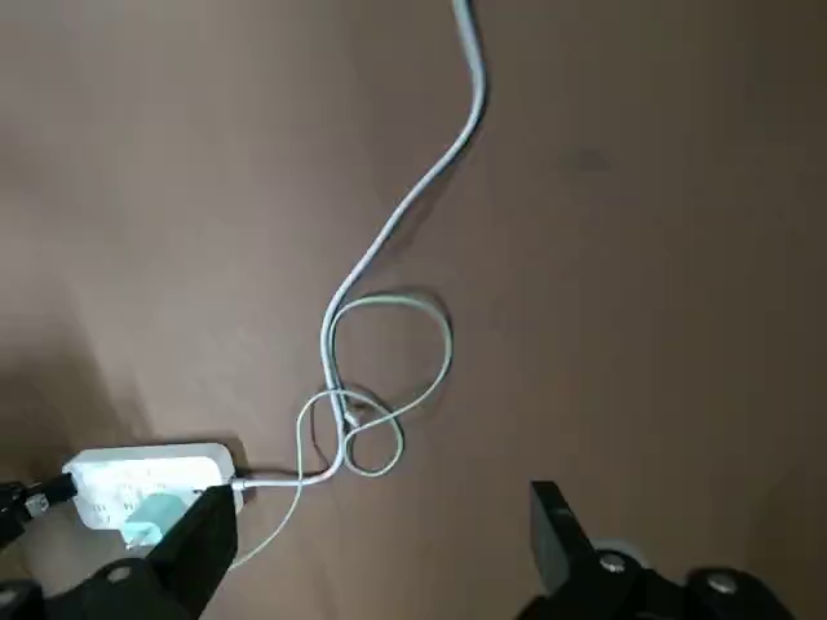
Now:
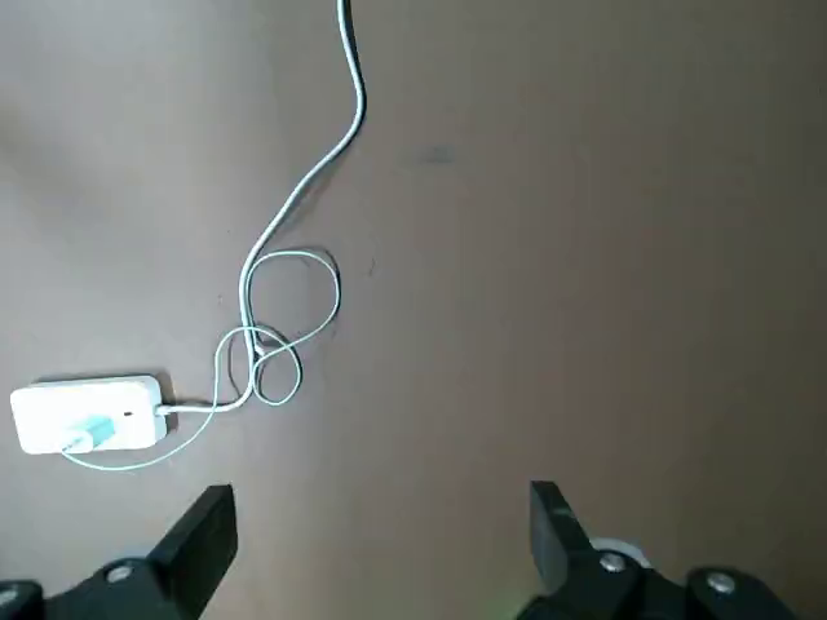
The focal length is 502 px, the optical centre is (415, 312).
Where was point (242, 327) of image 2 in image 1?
[327, 391]
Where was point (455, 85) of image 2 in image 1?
[619, 57]
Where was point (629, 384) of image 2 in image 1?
out of view
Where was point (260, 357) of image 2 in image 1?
[352, 427]
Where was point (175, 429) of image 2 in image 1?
[252, 502]
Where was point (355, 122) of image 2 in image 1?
[470, 124]
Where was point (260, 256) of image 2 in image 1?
[345, 302]
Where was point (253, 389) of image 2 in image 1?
[344, 458]
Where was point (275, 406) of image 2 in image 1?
[372, 477]
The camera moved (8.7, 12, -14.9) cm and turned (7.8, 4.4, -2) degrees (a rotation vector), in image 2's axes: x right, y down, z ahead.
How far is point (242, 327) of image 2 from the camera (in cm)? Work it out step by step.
Match in image 1: (327, 391)
Lens distortion: small
With the camera's turn undone = (327, 391) rotated by (-7.8, -4.4, 2) degrees = (279, 461)
Parallax in y = 461 - 327 = 134 px
Pixels from centre = 461 - 312 = 149 px
Depth = (focal length * move down - pixels from centre * move ahead) / parallax = (502 * 12 - 149 * (-14.9)) / 134 = (6024 - (-2220.1)) / 134 = 8244.1 / 134 = 61.5 cm
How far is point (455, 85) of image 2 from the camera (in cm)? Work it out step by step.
Match in image 1: (619, 57)
Lens distortion: small
With the camera's turn undone = (619, 57) rotated by (-7.8, -4.4, 2) degrees = (572, 149)
Parallax in x = 572 - 455 = 117 px
Pixels from centre = 572 - 415 = 157 px
Depth = (focal length * move right - pixels from centre * move ahead) / parallax = (502 * 8.7 - 157 * (-14.9)) / 117 = (4367.4 - (-2339.3)) / 117 = 6706.7 / 117 = 57.3 cm
